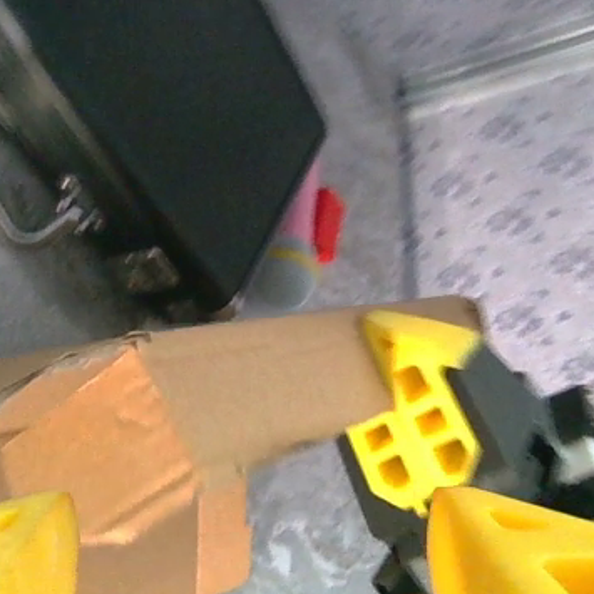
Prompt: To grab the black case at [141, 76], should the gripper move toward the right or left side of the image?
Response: left

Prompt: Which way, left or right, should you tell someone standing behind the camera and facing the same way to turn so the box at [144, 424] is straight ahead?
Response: left

